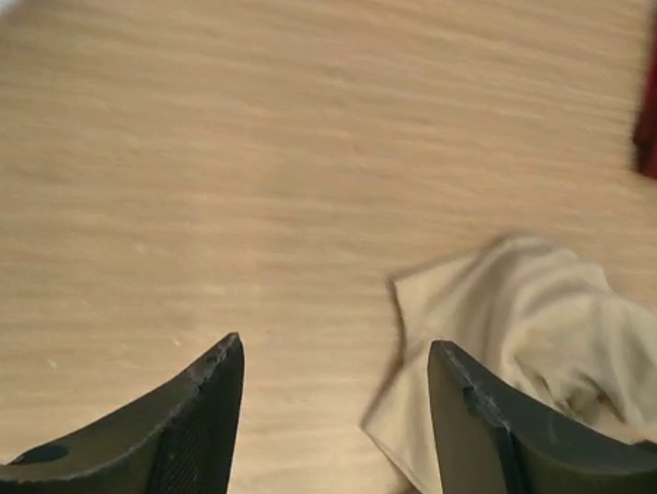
(1) What's the distance from my viewpoint to the spot at pixel [588, 29]? Reply in plain English.
Solution: 59.5 cm, roughly.
(2) What is the Euclidean distance between the spot at pixel [5, 61] and the spot at pixel [321, 296]? Reply in plain English.
Solution: ~27.6 cm
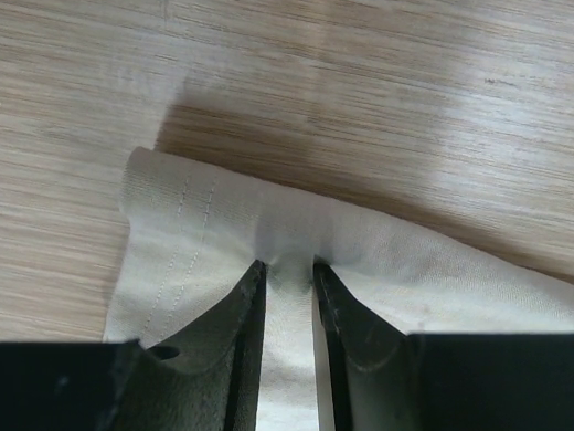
(3) What's the distance from my viewpoint to the spot at pixel [278, 313]? Reply in plain English.
Solution: 16.6 cm, roughly.
(4) What is the Euclidean distance between the spot at pixel [88, 239] and the spot at pixel [500, 181]? Reply in plain English.
Solution: ~13.6 cm
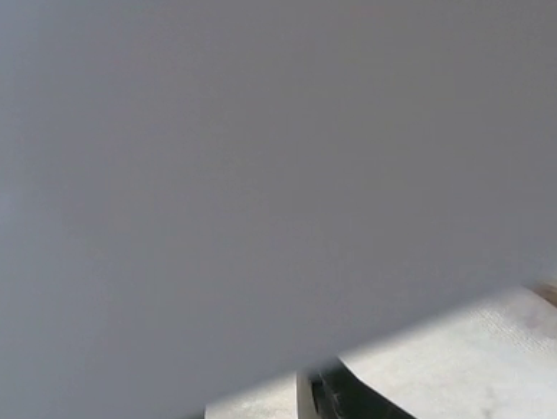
(5) What's the distance from my viewpoint to the spot at pixel [534, 84]? Reply in plain English.
Solution: 12.5 cm, roughly.
(6) What is the Euclidean distance between the spot at pixel [468, 274] and the spot at pixel [190, 124]? Reply in plain English.
Solution: ~8.3 cm
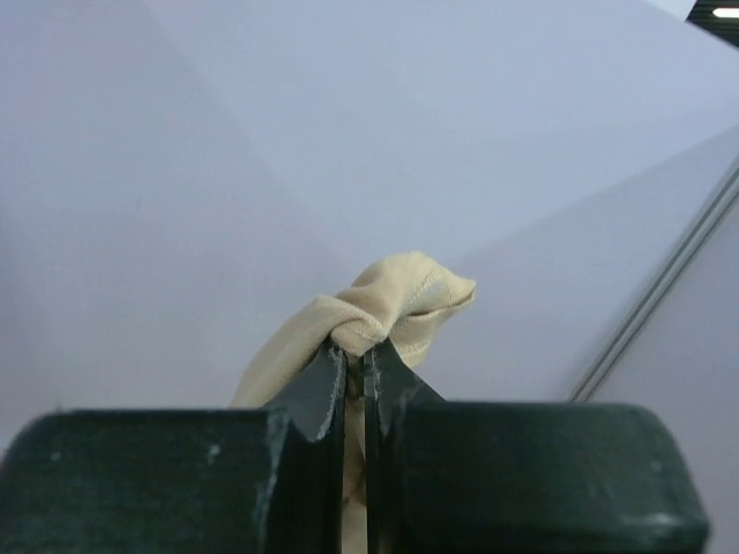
(7) What's the distance from my viewpoint to the spot at pixel [335, 155]? Reply in plain English.
Solution: 63.5 cm, roughly.
(8) What is the Euclidean distance between the spot at pixel [335, 155] and the spot at pixel [281, 104]? Reply in plain English.
Solution: ~9.9 cm
